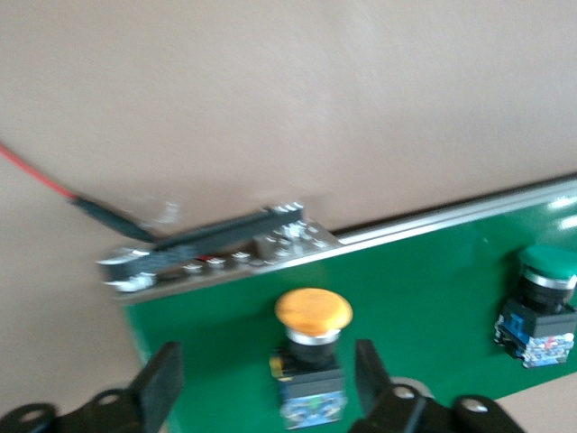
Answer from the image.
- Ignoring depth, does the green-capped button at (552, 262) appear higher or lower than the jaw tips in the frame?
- Higher
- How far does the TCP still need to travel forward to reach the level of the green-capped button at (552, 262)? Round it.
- 6cm
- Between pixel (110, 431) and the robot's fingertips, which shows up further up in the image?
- The robot's fingertips
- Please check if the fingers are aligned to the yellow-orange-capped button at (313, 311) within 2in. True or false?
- True
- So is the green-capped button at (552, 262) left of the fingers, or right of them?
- Right
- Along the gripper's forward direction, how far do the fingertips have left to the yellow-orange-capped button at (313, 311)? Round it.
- 4cm
